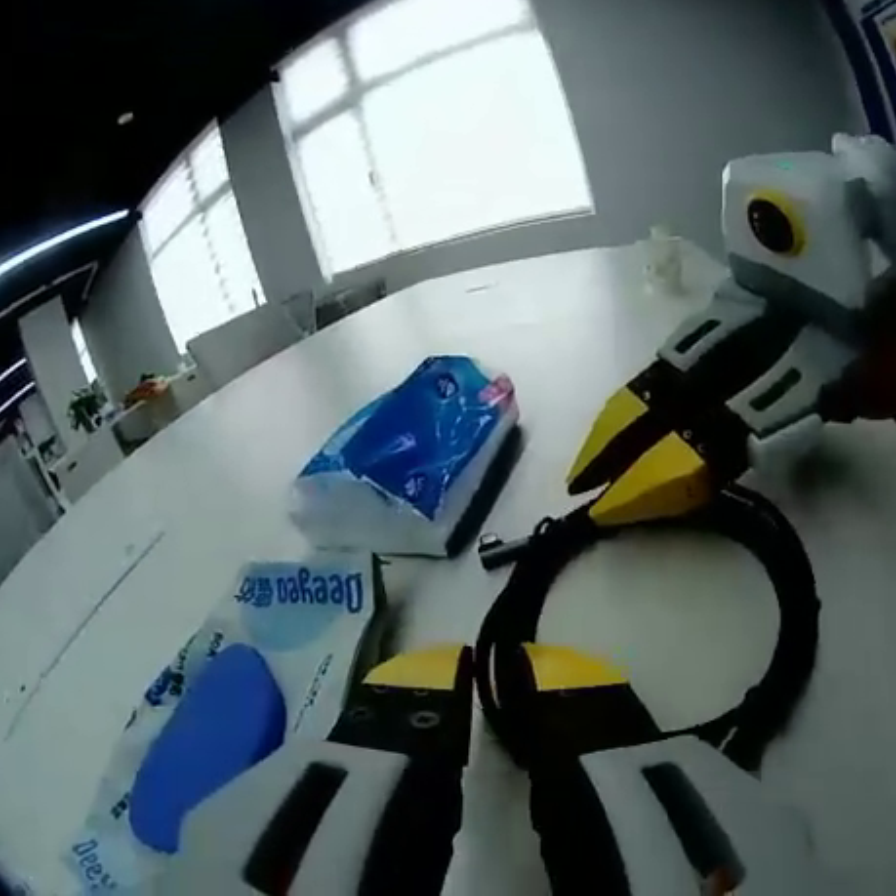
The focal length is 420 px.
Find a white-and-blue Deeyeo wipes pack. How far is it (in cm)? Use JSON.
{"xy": [391, 485], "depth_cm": 19.1}
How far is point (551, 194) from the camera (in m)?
1.805
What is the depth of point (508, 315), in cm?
61.2
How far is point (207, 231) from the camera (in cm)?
243.3
